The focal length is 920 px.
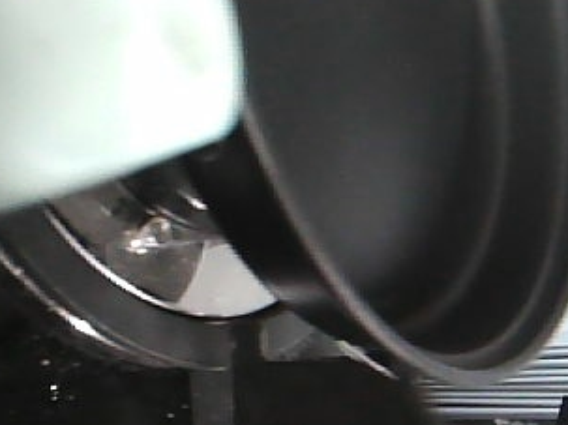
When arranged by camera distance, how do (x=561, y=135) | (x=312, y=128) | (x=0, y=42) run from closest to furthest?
(x=0, y=42) → (x=312, y=128) → (x=561, y=135)

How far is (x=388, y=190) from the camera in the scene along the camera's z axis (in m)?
0.221

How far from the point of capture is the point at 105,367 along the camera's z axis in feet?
0.717

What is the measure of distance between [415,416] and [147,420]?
13.7 cm

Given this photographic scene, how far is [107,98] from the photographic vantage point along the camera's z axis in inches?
2.98

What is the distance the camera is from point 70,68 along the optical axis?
7.2cm

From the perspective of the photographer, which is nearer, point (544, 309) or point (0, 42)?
point (0, 42)

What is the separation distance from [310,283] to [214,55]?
2.48 inches

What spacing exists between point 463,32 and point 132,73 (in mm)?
199

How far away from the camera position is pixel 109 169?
7.8cm

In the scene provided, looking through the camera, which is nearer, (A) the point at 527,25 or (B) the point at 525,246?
(B) the point at 525,246

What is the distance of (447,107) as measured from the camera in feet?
0.828

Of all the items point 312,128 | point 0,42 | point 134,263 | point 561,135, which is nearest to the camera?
point 0,42

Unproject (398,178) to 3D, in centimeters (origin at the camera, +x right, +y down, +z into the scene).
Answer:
(2.8, -0.8, 22.6)

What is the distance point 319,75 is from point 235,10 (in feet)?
0.104

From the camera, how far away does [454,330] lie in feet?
0.683

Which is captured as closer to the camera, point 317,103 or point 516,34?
point 317,103

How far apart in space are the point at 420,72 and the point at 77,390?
0.119 meters

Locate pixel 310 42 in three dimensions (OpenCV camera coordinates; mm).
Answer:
(6, -37, 203)

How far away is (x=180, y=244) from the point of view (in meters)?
0.232

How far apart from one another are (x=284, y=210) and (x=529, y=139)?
0.134m

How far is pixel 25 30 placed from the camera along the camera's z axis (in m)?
0.068

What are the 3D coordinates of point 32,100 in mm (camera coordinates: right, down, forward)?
(-19, -8, 68)
